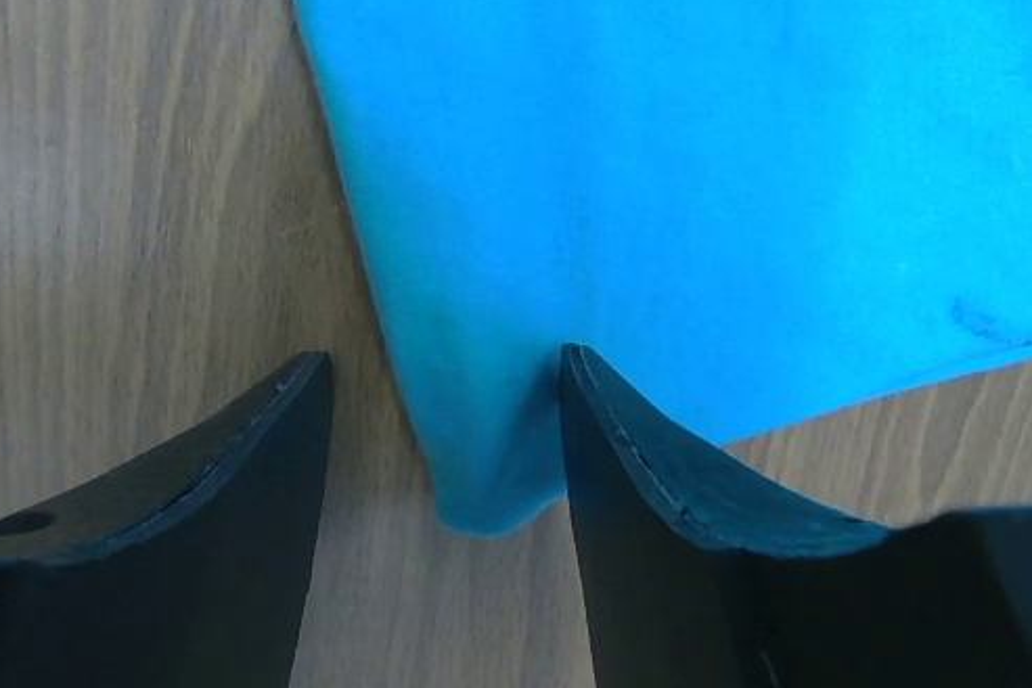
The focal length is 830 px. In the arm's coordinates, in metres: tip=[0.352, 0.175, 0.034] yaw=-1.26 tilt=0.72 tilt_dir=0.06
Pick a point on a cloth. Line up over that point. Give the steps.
Cloth: pixel (727, 61)
Where the gripper would land: (442, 365)
Offset right in the picture ~ 0.054 m
Offset up in the picture ~ 0.054 m
Picture right, in the arm's axes = (cos(yaw), sin(yaw)) = (cos(-1.26), sin(-1.26)) = (0.306, -0.952)
Picture up, in the arm's axes = (-sin(yaw), cos(yaw)) = (0.952, 0.306)
Move = offset right * picture right + offset up * picture up = 0.054 * (0.306, -0.952) + 0.054 * (0.952, 0.306) = (0.068, -0.035) m
New position = tip + move = (0.352, 0.175) + (0.068, -0.035) = (0.420, 0.140) m
Length of the move = sqrt(0.068**2 + (-0.035)**2) = 0.076 m
Lined up already (within 0.02 m)? 0.076 >= 0.02, so no
